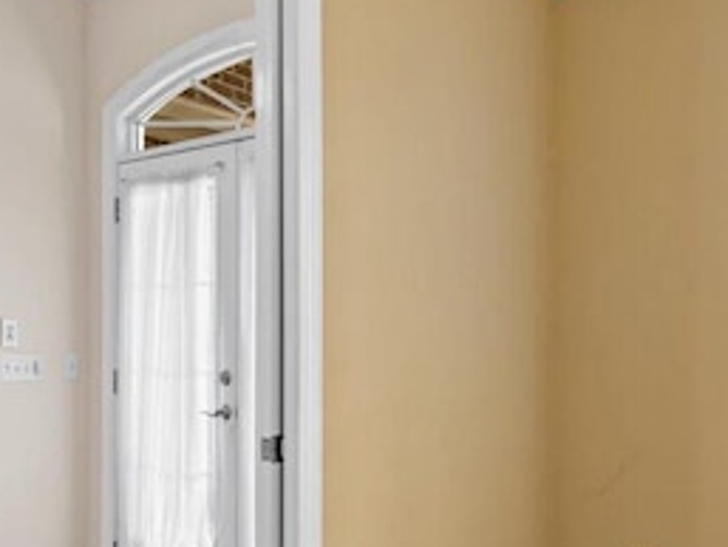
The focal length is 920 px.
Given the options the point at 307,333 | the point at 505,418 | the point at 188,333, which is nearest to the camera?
the point at 307,333

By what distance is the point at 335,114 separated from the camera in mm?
2659

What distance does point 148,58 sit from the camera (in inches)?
175

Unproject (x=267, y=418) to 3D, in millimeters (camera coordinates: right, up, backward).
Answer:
(-264, -399, -2485)

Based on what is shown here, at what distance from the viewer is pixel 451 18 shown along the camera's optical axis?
10.5 feet

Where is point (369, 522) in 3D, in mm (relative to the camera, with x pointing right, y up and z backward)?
(17, -749, -2685)

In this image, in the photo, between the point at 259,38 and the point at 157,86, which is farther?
the point at 157,86

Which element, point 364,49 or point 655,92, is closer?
point 364,49

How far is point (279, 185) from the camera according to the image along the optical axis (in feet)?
8.30

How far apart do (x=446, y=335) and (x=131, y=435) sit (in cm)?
201

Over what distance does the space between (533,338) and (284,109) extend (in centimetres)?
158

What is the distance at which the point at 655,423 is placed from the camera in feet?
11.3

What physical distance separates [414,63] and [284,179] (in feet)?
2.42

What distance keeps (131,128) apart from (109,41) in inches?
17.5

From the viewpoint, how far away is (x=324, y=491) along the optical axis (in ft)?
8.26

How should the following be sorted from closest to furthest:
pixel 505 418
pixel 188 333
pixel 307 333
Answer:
1. pixel 307 333
2. pixel 505 418
3. pixel 188 333

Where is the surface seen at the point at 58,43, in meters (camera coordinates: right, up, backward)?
(-1.49, 1.11, -4.58)

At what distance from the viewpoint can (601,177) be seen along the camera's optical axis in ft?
12.0

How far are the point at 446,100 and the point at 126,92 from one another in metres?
1.99

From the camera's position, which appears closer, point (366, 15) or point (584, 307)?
point (366, 15)

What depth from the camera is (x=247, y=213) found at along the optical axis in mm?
4043

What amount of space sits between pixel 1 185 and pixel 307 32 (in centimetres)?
231

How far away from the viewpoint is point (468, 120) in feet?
10.8
